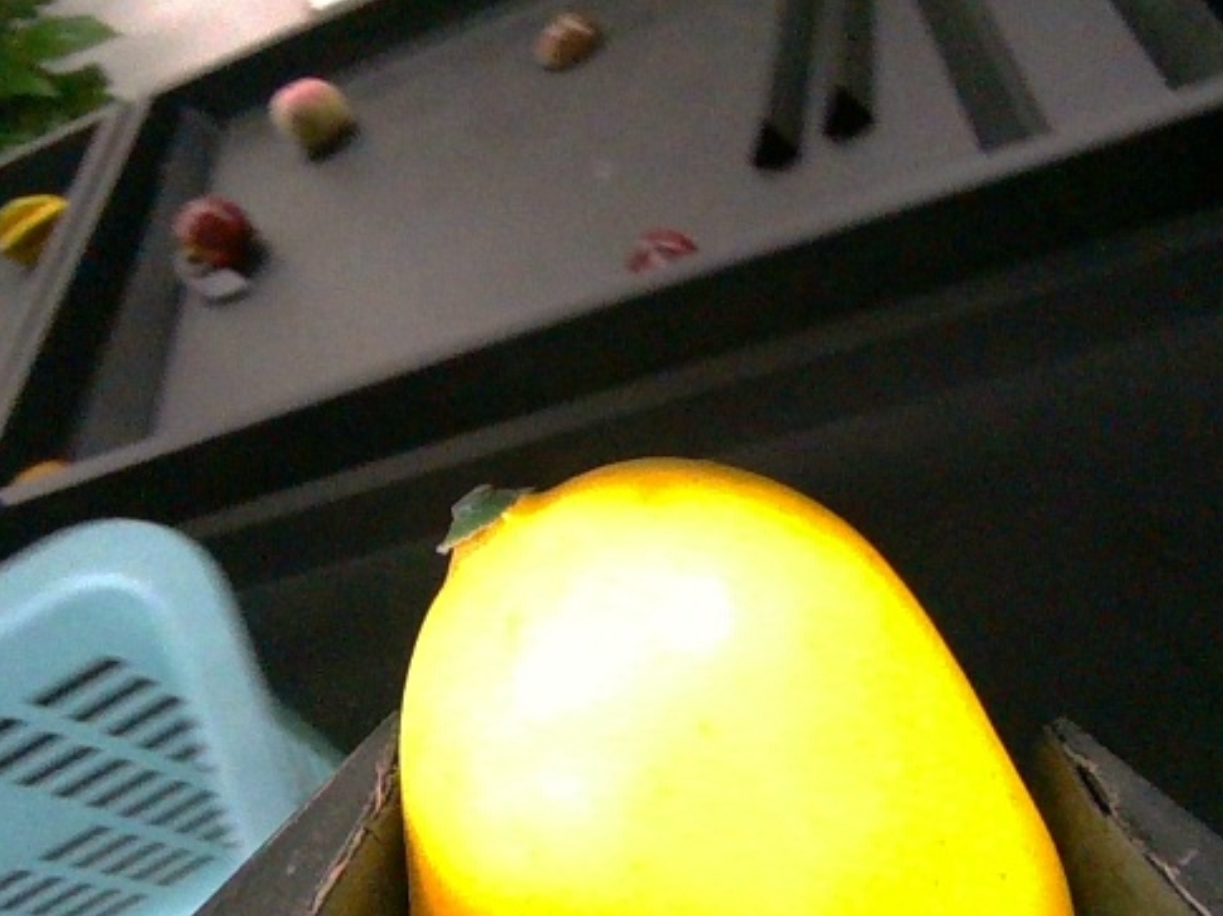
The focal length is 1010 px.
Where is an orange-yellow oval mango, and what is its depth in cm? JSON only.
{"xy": [704, 823], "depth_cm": 7.4}
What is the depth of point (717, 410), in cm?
67.9
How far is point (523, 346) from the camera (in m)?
0.77
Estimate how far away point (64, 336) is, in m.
1.07
